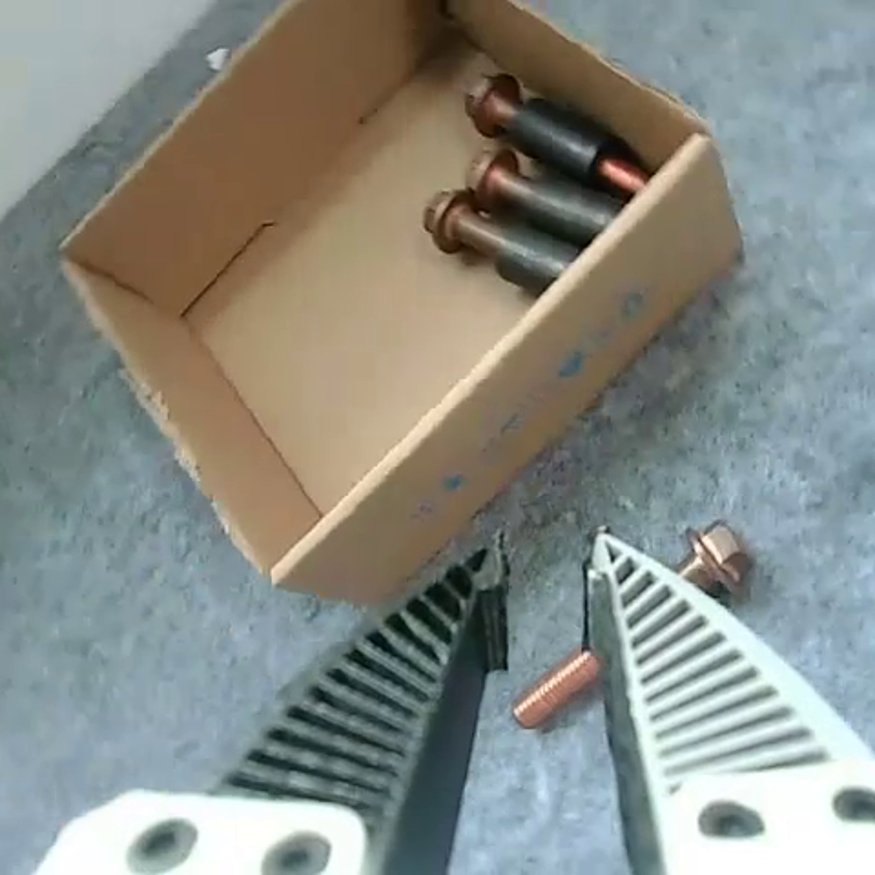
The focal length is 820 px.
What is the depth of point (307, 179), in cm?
30.6
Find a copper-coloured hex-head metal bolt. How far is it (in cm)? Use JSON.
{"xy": [717, 564], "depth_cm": 20.1}
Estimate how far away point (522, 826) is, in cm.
21.5
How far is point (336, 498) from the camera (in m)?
0.26
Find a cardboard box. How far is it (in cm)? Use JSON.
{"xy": [347, 381], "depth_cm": 27.6}
